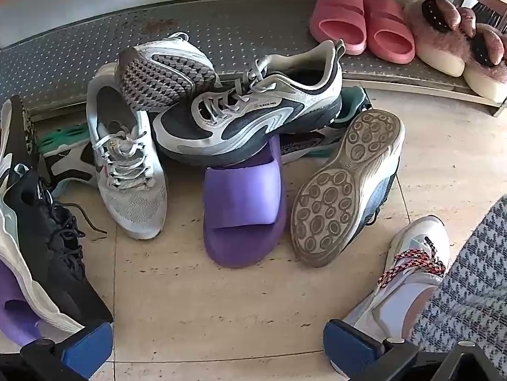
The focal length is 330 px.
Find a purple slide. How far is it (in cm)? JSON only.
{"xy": [245, 195], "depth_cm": 40.2}
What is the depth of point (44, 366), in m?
0.070
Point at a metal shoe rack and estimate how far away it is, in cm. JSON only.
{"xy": [235, 29], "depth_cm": 52.5}
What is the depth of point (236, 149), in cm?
40.7
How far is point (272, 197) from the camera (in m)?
0.414
